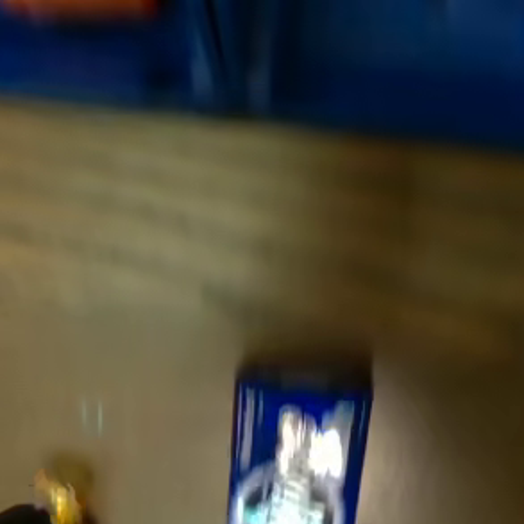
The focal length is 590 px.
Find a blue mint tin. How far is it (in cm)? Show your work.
Location: (301, 403)
Endpoints: (230, 489), (356, 499)
Span in the image = sqrt((356 - 230)**2 + (499 - 489)**2) = 126 px
Actual span ~ 3.6 cm
Distance = focal length * actual span / span in the image = 590 * 3.6 / 126 = 16.9 cm
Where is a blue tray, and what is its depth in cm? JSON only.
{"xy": [142, 61], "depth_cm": 14.5}
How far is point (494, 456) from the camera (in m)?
0.191
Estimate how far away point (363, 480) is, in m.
0.191
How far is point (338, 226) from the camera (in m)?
0.179
